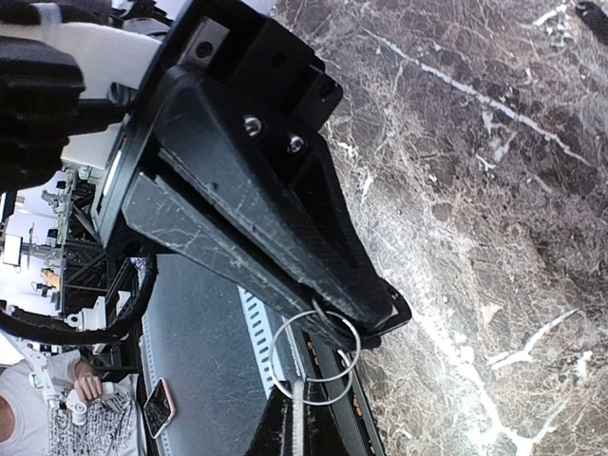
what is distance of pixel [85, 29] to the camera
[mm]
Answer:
67
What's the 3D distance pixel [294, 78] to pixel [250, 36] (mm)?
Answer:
24
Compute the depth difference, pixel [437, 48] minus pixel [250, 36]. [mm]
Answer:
161
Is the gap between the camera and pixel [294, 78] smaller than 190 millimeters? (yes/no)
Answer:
Yes.
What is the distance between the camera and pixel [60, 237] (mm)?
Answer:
2724
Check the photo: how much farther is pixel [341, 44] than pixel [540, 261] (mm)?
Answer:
174
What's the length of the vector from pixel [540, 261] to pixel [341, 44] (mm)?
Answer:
319
